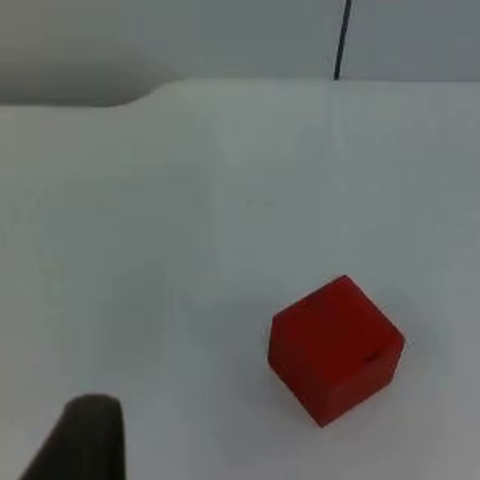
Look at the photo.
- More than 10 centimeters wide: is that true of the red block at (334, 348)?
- No.
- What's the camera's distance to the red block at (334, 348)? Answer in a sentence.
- The red block at (334, 348) is at a depth of 0.511 meters.
